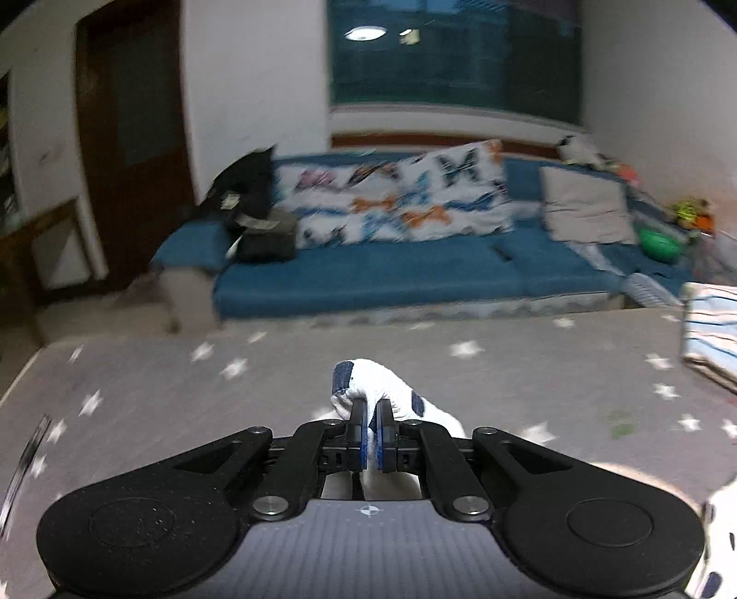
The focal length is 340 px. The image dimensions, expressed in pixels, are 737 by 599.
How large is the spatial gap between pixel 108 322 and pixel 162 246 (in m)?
1.13

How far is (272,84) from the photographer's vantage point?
1451 millimetres

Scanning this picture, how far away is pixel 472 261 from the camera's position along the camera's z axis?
1.31 m

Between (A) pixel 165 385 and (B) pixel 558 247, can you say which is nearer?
(A) pixel 165 385

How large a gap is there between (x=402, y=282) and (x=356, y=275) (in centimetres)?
16.7

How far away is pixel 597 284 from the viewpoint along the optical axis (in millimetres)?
1199

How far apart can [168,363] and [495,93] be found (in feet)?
9.32

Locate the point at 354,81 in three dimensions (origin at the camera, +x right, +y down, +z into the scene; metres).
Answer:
(-0.129, -1.785, 2.058)

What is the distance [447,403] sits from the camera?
26.9cm

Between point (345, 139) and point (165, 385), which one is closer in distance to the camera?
point (165, 385)

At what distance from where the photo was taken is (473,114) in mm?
2040

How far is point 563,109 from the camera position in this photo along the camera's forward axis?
2141mm

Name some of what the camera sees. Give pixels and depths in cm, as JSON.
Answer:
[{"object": "blue sofa", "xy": [392, 272], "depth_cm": 122.5}]

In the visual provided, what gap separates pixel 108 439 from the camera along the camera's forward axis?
8.82 inches

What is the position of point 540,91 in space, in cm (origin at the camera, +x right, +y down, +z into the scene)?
(138.7, -191.6, 207.7)

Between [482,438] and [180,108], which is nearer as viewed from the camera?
[482,438]

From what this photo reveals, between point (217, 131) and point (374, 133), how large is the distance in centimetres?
93.3

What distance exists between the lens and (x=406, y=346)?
0.33 metres
